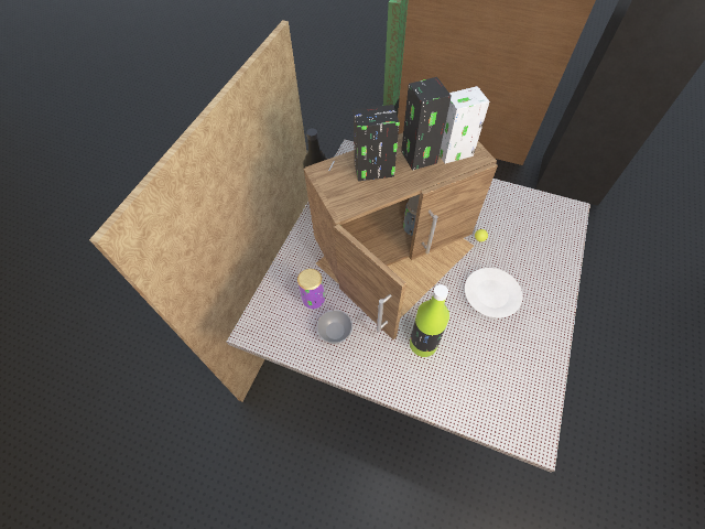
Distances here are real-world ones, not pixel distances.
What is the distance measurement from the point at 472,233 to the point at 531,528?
1221 mm

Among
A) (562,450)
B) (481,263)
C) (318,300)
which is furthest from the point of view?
(562,450)

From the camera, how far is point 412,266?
129.1 centimetres

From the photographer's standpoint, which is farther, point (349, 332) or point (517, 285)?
point (517, 285)

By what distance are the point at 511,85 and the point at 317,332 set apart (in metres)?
1.891

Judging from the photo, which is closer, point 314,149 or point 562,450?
point 314,149

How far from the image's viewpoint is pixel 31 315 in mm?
2191

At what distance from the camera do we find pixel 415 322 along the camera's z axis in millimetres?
1031

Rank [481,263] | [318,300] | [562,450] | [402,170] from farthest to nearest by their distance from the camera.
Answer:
[562,450], [481,263], [318,300], [402,170]

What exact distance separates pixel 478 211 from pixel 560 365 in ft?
1.557

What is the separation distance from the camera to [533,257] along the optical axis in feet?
4.273

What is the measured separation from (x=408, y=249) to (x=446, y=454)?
3.337 feet

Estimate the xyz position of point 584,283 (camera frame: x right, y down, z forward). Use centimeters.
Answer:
(122.1, 10.1, 223.9)

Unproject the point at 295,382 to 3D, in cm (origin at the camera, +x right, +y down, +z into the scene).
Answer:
(-26.5, 55.2, 198.4)

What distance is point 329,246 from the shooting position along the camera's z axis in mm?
1174

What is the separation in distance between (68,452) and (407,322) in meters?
1.656

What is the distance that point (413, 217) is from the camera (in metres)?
1.256

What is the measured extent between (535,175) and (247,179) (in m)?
1.982

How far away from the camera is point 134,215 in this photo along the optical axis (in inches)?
37.23

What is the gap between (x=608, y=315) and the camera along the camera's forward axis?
2140 mm

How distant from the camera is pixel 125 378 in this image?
2.008 metres

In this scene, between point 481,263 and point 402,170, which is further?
point 481,263

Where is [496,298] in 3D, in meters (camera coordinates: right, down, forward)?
(0.414, 0.097, 1.226)
